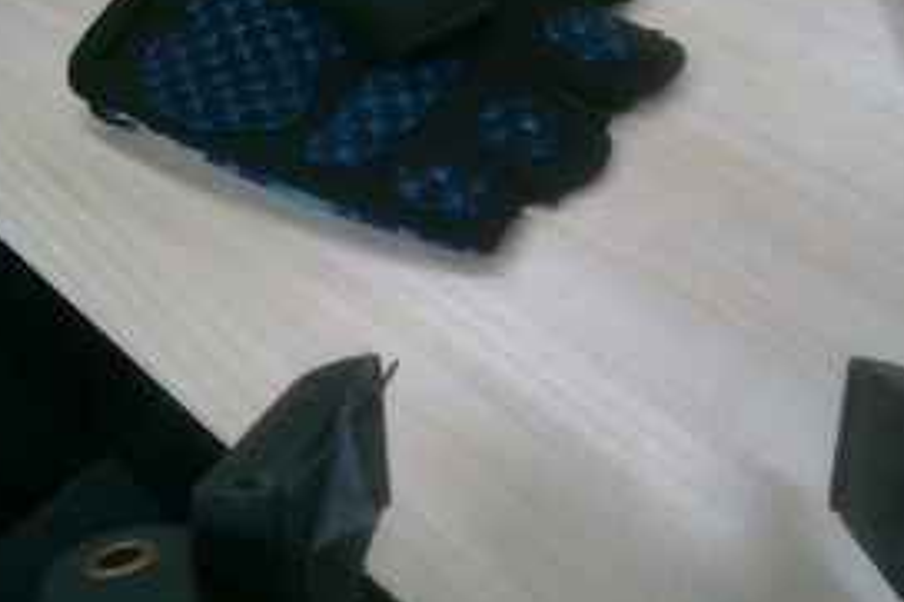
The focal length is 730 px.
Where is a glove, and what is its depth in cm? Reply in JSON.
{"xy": [440, 138], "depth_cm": 14.8}
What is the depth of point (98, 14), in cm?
18.4
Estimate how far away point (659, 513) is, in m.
0.120
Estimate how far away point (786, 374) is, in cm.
12.8
